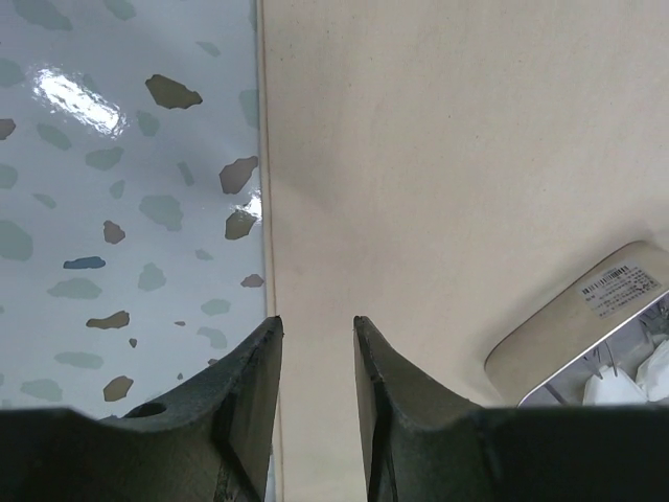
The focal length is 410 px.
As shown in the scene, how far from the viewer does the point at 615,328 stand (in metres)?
0.236

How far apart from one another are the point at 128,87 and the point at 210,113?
1.17 inches

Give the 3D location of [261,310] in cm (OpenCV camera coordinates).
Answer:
(-4.2, 3.0, 21.7)

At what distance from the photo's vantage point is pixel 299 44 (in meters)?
0.155

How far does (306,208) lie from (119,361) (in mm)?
126

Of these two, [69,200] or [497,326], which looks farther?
[497,326]

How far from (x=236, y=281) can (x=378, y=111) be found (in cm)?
10.6

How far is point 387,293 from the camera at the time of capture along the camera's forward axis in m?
0.233

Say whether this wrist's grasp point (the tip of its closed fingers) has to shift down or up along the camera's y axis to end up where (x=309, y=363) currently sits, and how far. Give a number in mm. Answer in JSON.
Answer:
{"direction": "down", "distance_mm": 41}

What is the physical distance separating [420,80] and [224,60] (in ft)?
0.266

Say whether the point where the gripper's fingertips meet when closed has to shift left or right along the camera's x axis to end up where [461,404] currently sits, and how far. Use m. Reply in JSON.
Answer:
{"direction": "right", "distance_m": 0.030}

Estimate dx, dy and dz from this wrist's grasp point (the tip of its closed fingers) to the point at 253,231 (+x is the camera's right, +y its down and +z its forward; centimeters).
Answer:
(-3.3, -3.5, 4.4)

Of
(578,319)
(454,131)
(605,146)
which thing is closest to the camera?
(454,131)

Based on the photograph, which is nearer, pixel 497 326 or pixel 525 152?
pixel 525 152

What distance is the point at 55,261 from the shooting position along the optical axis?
6.84 inches

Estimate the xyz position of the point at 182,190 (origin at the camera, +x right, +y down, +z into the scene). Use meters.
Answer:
(-0.068, -0.027, 0.173)

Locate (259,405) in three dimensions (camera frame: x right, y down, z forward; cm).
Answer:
(-2.0, 3.6, 9.8)

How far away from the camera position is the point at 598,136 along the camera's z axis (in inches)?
8.48

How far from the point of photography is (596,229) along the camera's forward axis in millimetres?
253

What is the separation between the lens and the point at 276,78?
0.159 meters

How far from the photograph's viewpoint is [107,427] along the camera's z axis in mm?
39

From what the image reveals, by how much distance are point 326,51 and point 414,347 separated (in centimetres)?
18.3

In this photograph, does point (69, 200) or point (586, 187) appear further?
point (586, 187)

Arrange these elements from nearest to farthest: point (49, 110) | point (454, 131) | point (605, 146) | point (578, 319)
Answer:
point (49, 110)
point (454, 131)
point (605, 146)
point (578, 319)

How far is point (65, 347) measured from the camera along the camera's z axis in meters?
0.196

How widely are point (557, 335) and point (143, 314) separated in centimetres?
24.5

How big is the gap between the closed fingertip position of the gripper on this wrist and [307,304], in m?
0.074
